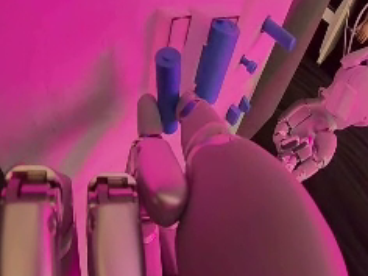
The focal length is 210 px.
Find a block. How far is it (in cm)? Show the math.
Position in the image: (215, 58)
Endpoints: (202, 54), (230, 64)
Apparent span = √((230 − 202)² + (64 − 54)²) = 30 px
Actual span ≈ 2.3 cm
Depth = focal length × actual span / apparent span = 210 × 2.3 / 30 = 16.1 cm
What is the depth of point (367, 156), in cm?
164.6
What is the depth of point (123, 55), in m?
0.12
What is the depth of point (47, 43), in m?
0.08
